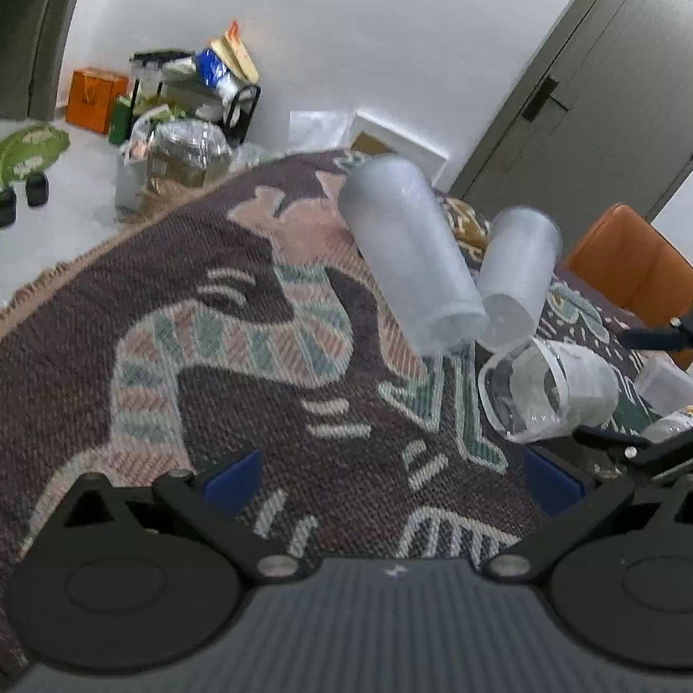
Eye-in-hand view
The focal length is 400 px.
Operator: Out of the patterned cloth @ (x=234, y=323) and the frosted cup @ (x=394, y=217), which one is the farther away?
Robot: The frosted cup
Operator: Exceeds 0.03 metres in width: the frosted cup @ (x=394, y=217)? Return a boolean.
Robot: True
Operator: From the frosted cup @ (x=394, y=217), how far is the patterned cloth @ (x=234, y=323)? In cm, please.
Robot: About 13.5 centimetres
